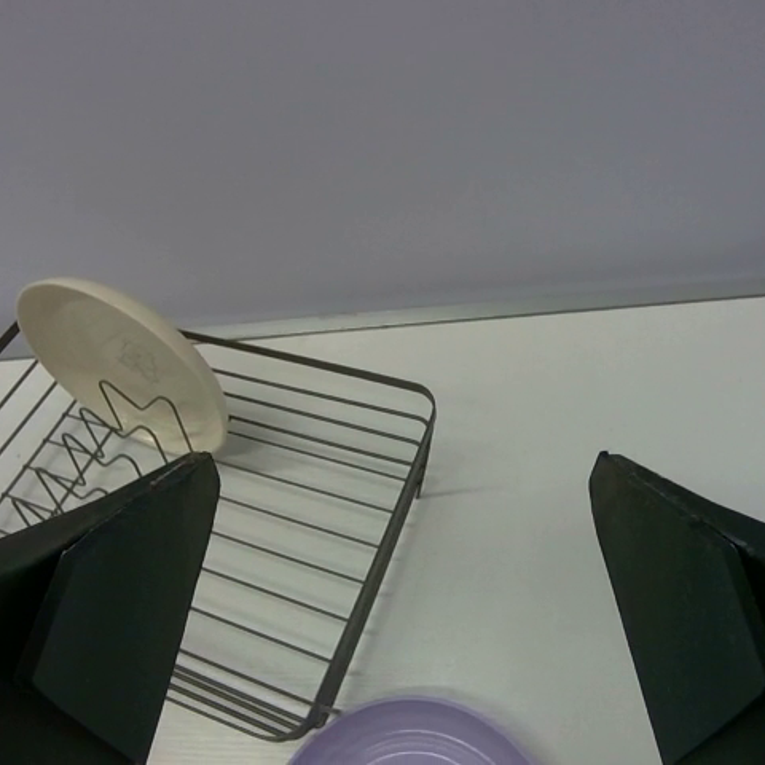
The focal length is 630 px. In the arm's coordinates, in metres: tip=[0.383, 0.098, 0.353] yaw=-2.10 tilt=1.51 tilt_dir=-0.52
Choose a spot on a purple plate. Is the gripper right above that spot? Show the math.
Purple plate: pixel (413, 729)
Spot straight below the gripper: (474, 715)
Gap right in the picture ≈ -0.042 m
Gap up in the picture ≈ -0.006 m
Picture right, in the arm's axes = (cos(yaw), sin(yaw)) = (cos(-2.10), sin(-2.10)) = (-0.505, -0.863)
Picture up, in the arm's axes = (-sin(yaw), cos(yaw)) = (0.863, -0.505)
Move = gap right × picture right + gap up × picture up = -0.042 × (-0.505, -0.863) + (-0.006) × (0.863, -0.505) = (0.016, 0.039) m
Goal = tip + move = (0.383, 0.098) + (0.016, 0.039) = (0.399, 0.137) m
Length of the move = √(0.016² + 0.039²) = 0.042 m
Lined up (within 0.02 m)? 0.042 ≥ 0.02, so no
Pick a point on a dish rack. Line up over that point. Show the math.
Dish rack: pixel (325, 455)
Spot straight below the gripper: (474, 715)
Gap right in the picture ≈ -0.119 m
Gap up in the picture ≈ 0.213 m
Picture right, in the arm's axes = (cos(yaw), sin(yaw)) = (cos(-2.10), sin(-2.10)) = (-0.505, -0.863)
Picture up, in the arm's axes = (-sin(yaw), cos(yaw)) = (0.863, -0.505)
Move = gap right × picture right + gap up × picture up = -0.119 × (-0.505, -0.863) + 0.213 × (0.863, -0.505) = (0.244, -0.005) m
Goal = tip + move = (0.383, 0.098) + (0.244, -0.005) = (0.627, 0.093) m
Length of the move = √(0.244² + (-0.005)²) = 0.244 m
Lined up before the move (within 0.02 m)? 0.244 ≥ 0.02, so no
